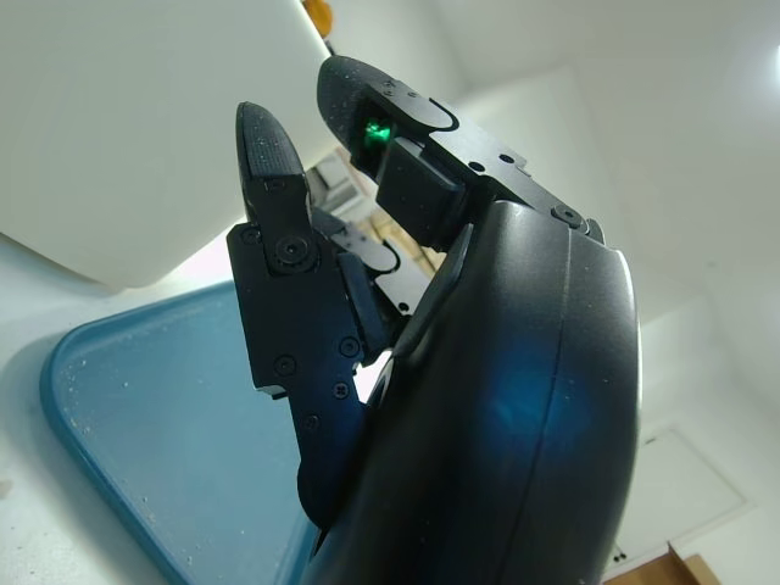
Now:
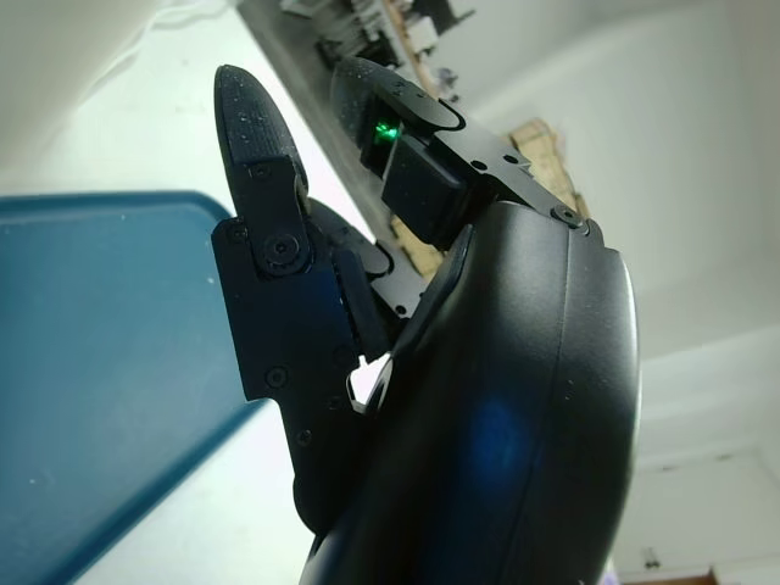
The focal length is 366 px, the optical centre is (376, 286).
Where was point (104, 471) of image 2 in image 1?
[270, 487]
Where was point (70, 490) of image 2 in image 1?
[256, 506]
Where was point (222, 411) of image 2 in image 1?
hidden
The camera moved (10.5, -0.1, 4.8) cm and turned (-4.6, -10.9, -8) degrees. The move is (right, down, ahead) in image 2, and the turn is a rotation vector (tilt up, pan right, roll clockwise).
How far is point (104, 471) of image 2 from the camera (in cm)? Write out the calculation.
Match in image 1: (270, 487)
Lens distortion: small
Corrected for the turn = (270, 487) rotated by (4.6, 10.9, 8) degrees = (322, 433)
Disparity in x = 322 - 104 = 218 px
Pixels from centre = 322 - 376 = -54 px
Depth = (focal length · move right - pixels from centre · move ahead) / disparity = (366 · 10.5 - (-54) · 4.8) / 218 = (3843 - (-259.2)) / 218 = 4102.2 / 218 = 18.8 cm
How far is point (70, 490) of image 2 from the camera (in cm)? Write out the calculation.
Match in image 1: (256, 506)
Lens distortion: too large to triangulate
Depth by eye ≈ 17.1 cm
